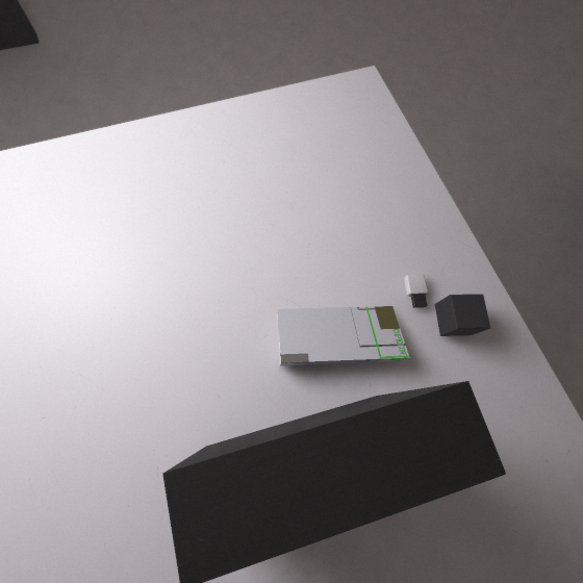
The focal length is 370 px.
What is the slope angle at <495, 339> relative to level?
0°
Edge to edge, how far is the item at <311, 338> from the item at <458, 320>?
4.0 cm
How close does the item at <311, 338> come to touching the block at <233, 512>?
2.8 cm
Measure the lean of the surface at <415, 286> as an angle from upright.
89°
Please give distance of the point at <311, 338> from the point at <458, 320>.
12.3 cm
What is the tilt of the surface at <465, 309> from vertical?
90°
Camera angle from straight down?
19°
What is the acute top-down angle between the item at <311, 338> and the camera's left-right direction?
3°
